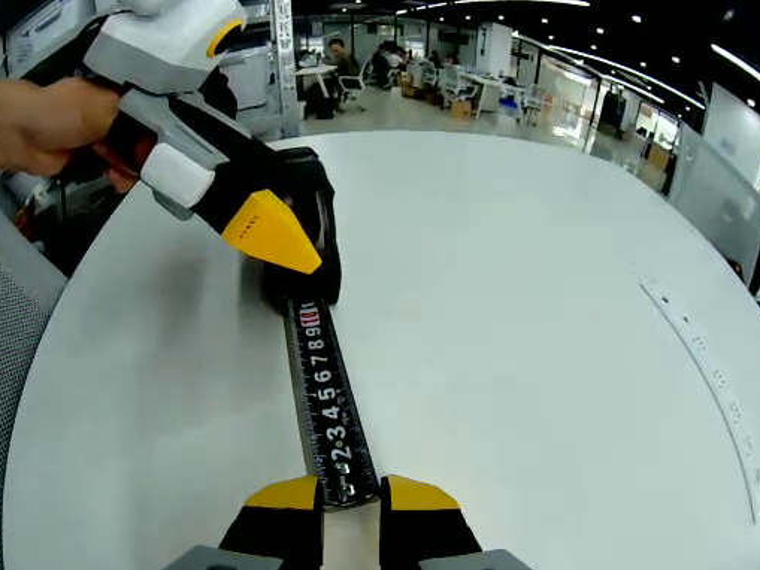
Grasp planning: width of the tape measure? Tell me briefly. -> Width-wise, the tape measure comes in at 0.024 m.
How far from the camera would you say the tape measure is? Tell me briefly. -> In this image, the depth of the tape measure is roughly 0.122 m.
